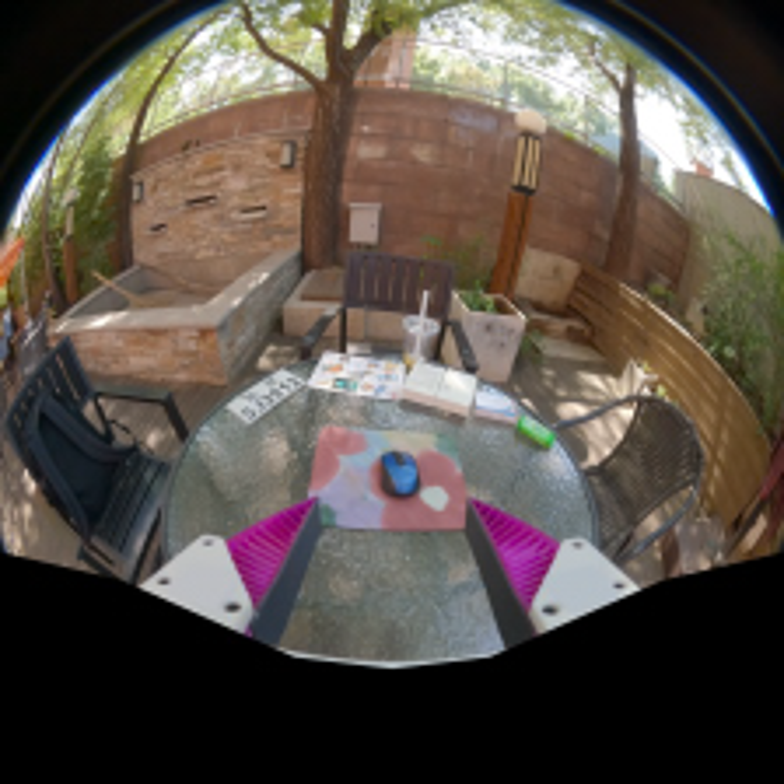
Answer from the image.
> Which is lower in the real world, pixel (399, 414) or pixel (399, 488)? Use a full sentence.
Of pixel (399, 414) and pixel (399, 488), pixel (399, 414) is lower.
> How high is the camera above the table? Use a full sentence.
The camera is 41.6 cm above the table.
